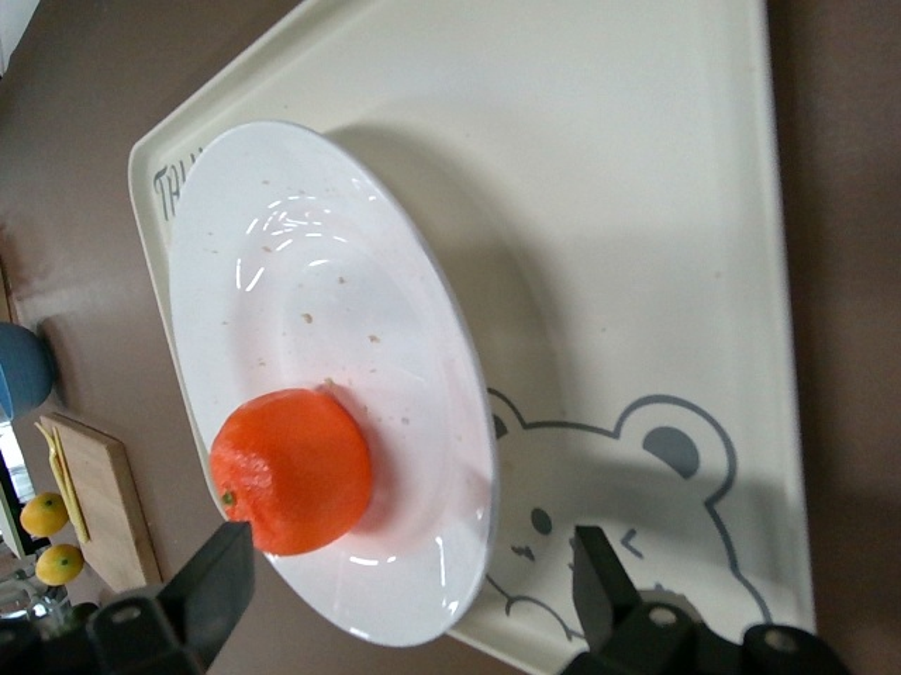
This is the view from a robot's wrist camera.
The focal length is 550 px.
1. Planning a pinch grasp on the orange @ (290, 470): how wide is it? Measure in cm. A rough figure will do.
6 centimeters.
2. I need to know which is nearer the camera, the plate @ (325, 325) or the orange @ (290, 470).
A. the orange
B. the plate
A
